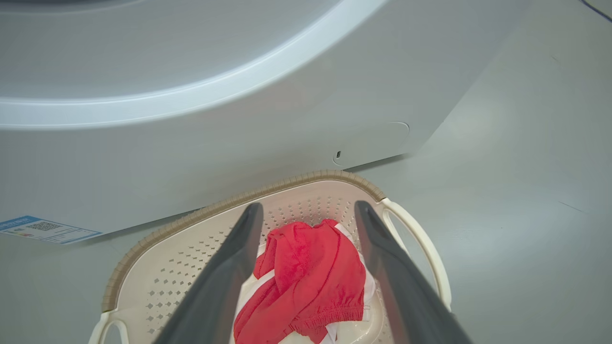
Report the depth value at the point at [466, 261]. In centimeters, please. Digits only. Answer: 38.1
Judging from the image, how far is the point at [472, 219] from the point at [111, 308] (centimeters)? Digits only. Answer: 51.3
If I drew a straight line from the point at [474, 225] to the point at [480, 239], how long would it be (centimeters)? Digits only. Answer: 2.6
How far away from the viewer does the point at [111, 308] sit (centimeters)? Digits only. Answer: 19.0
What's the as-the-crow-flies distance from the point at [547, 303] to the point at [548, 246] (centimeters)? Digits only. Answer: 10.5
